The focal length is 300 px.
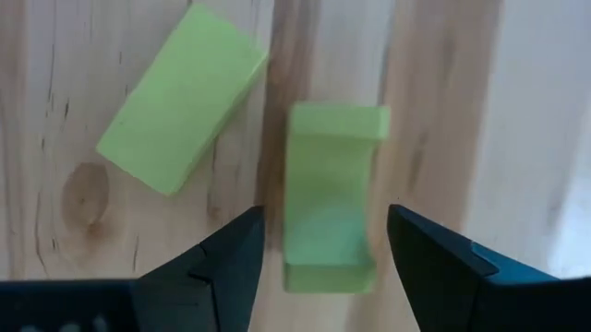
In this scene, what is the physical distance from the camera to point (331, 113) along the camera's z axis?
9.7 cm

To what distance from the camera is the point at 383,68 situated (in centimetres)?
11.7

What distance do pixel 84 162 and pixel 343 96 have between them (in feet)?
0.339

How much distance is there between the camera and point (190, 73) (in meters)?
0.098

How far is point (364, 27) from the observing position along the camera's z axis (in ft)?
0.375

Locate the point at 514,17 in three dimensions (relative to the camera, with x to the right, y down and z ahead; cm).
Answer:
(8.4, -6.0, 11.7)

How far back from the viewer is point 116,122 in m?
0.099

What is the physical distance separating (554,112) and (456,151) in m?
0.044

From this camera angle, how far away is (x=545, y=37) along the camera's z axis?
11.9 cm

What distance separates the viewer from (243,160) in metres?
0.118

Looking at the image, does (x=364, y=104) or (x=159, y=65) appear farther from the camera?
(x=364, y=104)

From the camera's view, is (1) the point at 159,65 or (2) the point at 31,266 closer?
(1) the point at 159,65

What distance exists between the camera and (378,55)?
4.56 inches

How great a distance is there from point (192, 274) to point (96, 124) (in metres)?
0.086

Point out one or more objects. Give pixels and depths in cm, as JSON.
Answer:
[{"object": "notched green block", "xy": [330, 193], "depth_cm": 10.6}]

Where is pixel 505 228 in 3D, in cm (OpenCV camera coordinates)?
(8.8, 2.6, 12.8)

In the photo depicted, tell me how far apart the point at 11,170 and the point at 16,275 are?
42 mm
